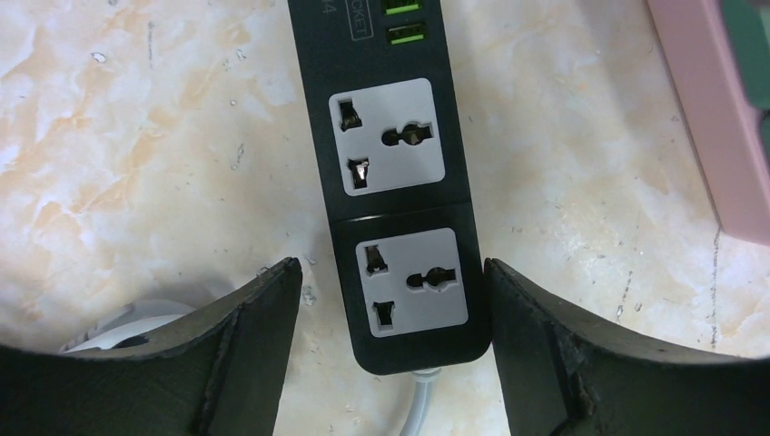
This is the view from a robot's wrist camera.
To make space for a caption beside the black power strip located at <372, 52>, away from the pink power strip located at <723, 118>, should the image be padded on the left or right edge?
left

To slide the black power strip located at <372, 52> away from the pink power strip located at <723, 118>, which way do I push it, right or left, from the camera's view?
left

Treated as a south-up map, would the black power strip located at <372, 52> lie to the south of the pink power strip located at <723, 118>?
yes

